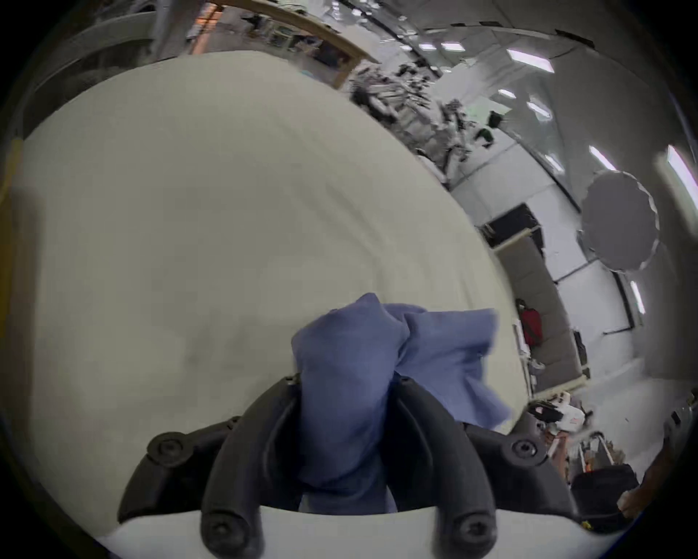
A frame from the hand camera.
Which is further into the scene, the spot at 496,162 or the spot at 376,174?
The spot at 496,162.

Which is further into the scene, the spot at 509,228 or the spot at 468,150?
The spot at 509,228.

Which is further into the scene, the spot at 508,340 or the spot at 288,244?
The spot at 508,340.

please estimate depth for the spot at 418,113
Approximately 3.04 m.

How much distance lies between the spot at 376,174 and the spot at 509,228, point to point?
Approximately 4.80 m.

